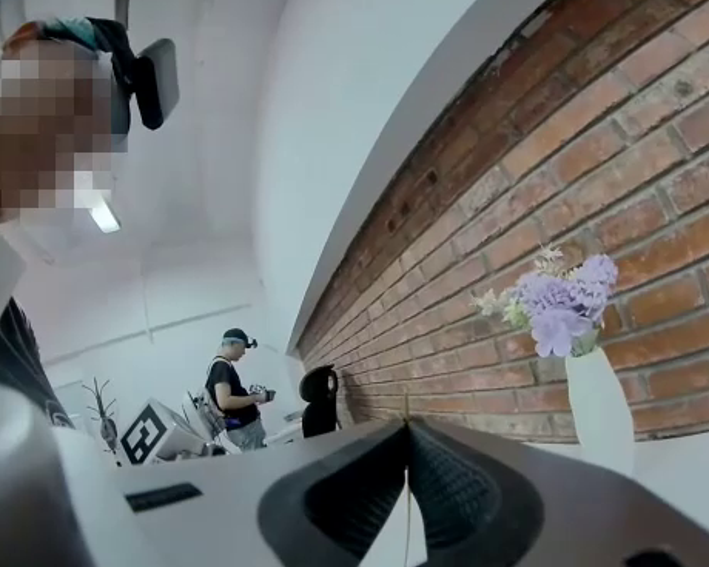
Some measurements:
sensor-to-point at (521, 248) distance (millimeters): 339
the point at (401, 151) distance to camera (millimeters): 481
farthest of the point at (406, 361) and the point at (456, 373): point at (406, 361)
